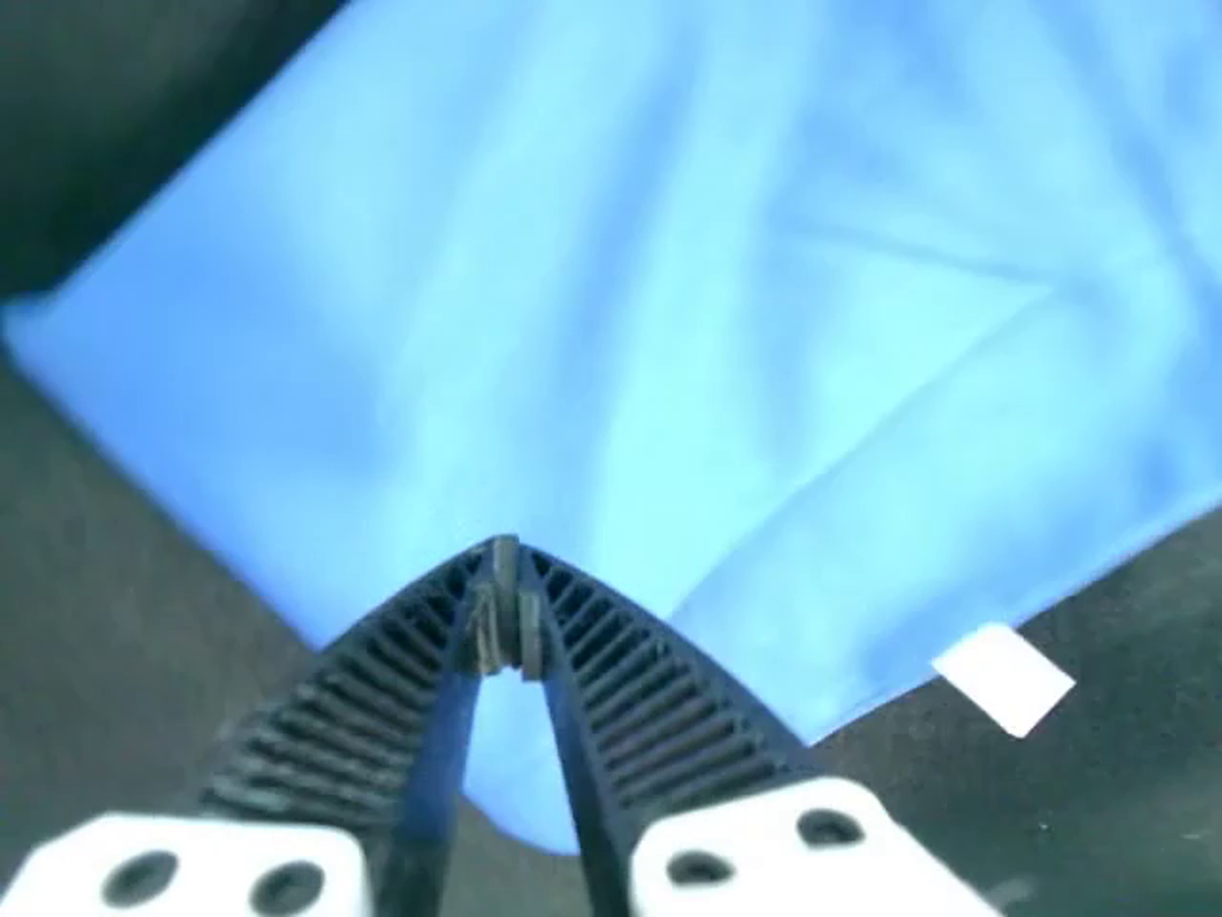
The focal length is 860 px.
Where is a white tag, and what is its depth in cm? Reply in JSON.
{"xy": [1003, 677], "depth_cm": 18.6}
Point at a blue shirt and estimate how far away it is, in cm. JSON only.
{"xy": [726, 287], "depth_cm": 18.1}
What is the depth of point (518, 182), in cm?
18.1
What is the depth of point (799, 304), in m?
0.18
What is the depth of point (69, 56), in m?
0.19
